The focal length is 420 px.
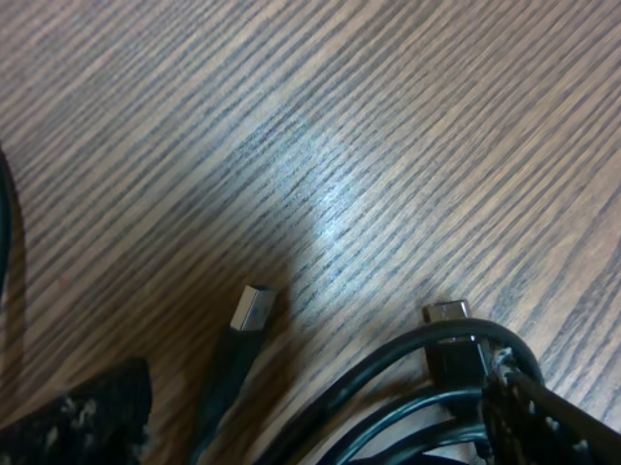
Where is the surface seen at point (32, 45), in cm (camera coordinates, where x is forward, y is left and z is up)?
(12.7, 8.3, 5.6)

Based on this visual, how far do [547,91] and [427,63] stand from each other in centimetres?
4.4

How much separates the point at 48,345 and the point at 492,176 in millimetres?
150

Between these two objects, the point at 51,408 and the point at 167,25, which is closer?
the point at 51,408

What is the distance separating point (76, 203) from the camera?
128 mm

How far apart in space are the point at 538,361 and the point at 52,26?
18.8cm

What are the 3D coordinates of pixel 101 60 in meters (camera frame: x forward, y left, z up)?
(0.129, 0.063, 0.052)

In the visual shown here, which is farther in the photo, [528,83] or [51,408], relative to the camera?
[528,83]

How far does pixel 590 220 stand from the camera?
0.14m

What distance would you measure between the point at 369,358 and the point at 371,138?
2.73 inches

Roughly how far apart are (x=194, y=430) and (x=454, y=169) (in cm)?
11.7

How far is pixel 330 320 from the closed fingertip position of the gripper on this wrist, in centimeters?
4.0

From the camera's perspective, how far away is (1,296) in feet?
0.41

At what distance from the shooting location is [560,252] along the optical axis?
0.466 feet

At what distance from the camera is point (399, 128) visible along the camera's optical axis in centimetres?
13.7

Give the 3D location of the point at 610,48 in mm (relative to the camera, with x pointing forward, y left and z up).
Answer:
(145, -106, 66)

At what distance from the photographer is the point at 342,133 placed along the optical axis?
0.14 metres

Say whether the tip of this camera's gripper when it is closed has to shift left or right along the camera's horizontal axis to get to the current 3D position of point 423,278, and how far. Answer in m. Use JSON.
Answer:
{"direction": "right", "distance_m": 0.035}

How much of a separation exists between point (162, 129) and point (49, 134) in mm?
33

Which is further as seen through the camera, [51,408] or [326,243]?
[326,243]

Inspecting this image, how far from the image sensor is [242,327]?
12.3cm

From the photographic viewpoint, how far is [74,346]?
0.417 ft

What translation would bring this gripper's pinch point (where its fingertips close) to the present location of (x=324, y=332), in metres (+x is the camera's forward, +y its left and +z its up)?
(0.039, -0.002, 0.002)

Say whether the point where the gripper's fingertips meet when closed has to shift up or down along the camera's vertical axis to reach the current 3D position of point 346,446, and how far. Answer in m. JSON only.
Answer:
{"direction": "down", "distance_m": 0.030}

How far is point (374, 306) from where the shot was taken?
136 millimetres
